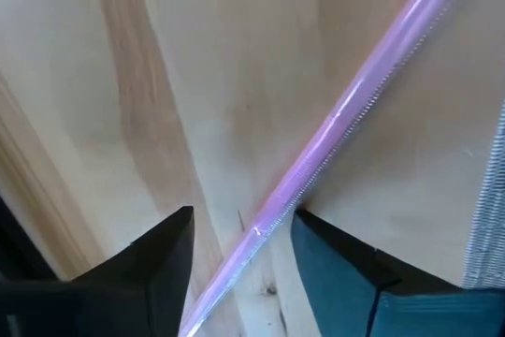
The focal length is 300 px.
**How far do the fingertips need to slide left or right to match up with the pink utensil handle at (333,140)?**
right 0.023 m

